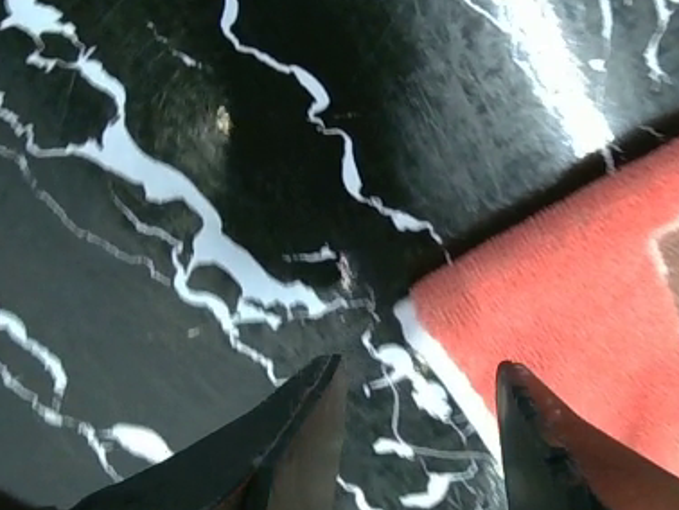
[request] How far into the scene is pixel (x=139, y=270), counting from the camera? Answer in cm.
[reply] The depth is 16.6 centimetres.
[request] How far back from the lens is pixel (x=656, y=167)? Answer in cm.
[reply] Looks like 15.1 centimetres.
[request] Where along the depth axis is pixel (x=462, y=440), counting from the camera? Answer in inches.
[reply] 7.5 inches from the camera.
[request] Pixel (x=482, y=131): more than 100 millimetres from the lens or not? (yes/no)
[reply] yes
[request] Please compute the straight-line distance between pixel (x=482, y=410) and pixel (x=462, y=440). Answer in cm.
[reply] It comes to 1.1 centimetres.
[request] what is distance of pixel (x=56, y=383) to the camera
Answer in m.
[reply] I'd say 0.180 metres.
